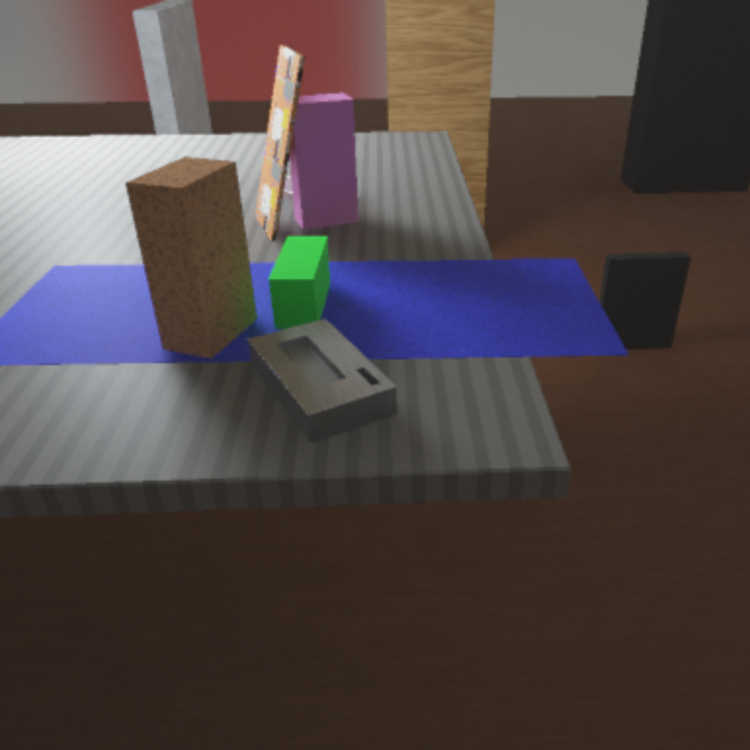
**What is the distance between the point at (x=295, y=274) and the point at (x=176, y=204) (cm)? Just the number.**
13.4

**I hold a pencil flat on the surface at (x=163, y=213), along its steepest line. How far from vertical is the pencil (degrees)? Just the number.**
0

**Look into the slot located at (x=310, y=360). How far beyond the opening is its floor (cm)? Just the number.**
0.9

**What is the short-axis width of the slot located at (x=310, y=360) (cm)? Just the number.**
2.8

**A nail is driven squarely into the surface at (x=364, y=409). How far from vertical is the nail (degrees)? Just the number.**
89

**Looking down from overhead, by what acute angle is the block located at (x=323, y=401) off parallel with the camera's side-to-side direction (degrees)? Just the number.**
62

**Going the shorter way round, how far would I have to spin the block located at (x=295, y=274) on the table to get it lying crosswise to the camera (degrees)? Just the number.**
86

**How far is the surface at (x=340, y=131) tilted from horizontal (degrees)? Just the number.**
90

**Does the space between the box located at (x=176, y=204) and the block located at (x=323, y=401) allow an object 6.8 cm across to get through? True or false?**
False

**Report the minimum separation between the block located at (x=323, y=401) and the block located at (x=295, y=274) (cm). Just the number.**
3.2

